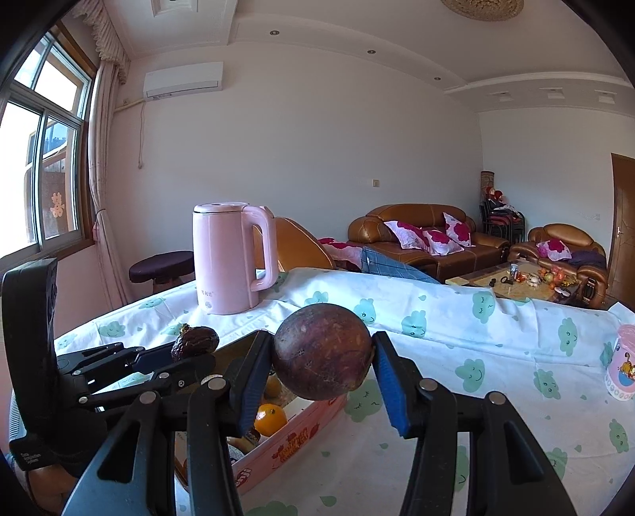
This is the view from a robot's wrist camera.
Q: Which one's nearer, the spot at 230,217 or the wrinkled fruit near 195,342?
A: That's the wrinkled fruit near 195,342.
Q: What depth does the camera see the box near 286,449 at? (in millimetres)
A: It's 173 millimetres away.
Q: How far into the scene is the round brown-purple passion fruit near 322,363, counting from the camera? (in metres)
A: Roughly 0.097 metres from the viewpoint.
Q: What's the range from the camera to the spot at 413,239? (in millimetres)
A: Roughly 2160 millimetres from the viewpoint.
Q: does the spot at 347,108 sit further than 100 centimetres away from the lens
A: Yes
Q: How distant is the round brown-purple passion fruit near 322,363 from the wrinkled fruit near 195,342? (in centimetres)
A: ~11.5 centimetres
